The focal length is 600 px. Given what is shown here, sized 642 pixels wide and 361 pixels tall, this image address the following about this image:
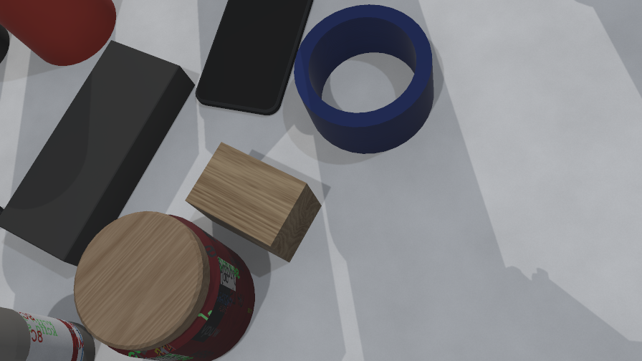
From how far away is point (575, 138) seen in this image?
0.423m

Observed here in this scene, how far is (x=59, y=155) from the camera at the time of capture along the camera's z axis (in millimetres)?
464

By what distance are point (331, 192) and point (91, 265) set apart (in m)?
0.174

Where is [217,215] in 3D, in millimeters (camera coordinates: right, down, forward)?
(-69, 24, 402)

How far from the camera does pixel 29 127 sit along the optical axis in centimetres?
52.0

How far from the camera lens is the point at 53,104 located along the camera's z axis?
524 millimetres

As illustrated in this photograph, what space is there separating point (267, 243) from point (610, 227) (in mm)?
225

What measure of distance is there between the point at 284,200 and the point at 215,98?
133 millimetres

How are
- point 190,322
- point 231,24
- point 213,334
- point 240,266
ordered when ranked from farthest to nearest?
point 231,24 → point 240,266 → point 213,334 → point 190,322

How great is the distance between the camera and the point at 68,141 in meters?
0.467

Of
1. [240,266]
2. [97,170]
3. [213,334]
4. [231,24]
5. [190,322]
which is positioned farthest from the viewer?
[231,24]

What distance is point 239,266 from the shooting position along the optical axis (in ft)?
1.342

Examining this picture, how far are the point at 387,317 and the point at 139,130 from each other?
0.230 metres

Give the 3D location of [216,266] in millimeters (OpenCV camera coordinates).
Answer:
(-63, 51, 361)

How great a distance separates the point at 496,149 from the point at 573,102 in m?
0.064

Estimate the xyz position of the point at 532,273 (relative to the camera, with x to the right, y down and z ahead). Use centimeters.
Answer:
(14.0, 6.2, 39.9)

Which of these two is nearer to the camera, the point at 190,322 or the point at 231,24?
the point at 190,322

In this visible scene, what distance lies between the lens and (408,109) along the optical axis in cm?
40.5

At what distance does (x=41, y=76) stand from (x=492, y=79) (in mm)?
386

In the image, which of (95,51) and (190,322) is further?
(95,51)

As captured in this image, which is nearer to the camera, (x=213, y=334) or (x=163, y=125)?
(x=213, y=334)

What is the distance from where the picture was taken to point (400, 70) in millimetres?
468

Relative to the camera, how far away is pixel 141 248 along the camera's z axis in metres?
0.354
